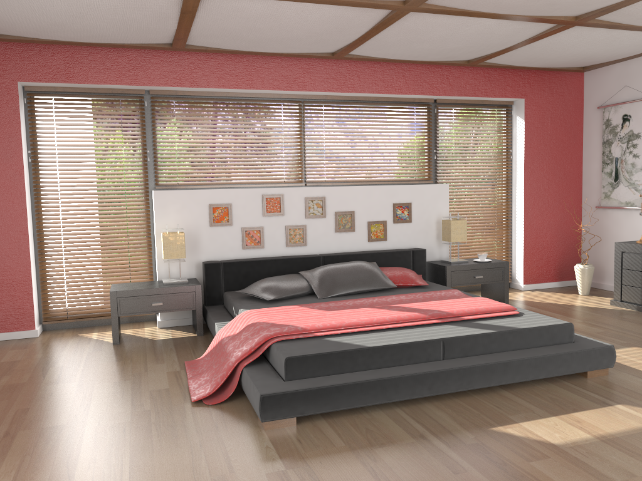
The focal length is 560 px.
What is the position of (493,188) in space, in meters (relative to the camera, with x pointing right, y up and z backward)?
(1.94, 0.58, -6.26)

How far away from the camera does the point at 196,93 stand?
508cm

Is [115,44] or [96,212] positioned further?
[96,212]

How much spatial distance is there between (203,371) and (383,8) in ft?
8.70

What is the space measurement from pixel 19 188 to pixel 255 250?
79.2 inches

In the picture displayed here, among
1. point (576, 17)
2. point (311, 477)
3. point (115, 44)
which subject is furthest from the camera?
point (115, 44)

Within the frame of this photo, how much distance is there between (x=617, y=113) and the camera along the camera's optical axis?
5821 mm

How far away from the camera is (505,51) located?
4.95 metres

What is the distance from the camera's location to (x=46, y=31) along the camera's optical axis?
12.9ft

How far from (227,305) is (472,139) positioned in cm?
325

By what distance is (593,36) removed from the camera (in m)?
4.52

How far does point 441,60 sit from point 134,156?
2999mm

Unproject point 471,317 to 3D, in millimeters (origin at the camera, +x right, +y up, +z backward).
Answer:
(964, -491, -3554)

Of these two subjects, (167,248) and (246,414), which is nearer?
(246,414)

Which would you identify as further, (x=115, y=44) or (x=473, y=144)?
(x=473, y=144)

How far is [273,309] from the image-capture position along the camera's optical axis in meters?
3.88

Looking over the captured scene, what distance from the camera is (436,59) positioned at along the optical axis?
518 cm

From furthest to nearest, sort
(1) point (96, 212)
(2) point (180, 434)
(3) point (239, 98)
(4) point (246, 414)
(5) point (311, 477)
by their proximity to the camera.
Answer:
1. (3) point (239, 98)
2. (1) point (96, 212)
3. (4) point (246, 414)
4. (2) point (180, 434)
5. (5) point (311, 477)

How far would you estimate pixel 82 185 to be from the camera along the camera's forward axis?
15.9 ft

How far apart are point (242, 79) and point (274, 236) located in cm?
146

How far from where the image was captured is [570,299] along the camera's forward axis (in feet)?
18.6

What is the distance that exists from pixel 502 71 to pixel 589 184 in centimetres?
164

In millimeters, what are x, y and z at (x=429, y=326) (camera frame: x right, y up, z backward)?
(669, -531, -3422)
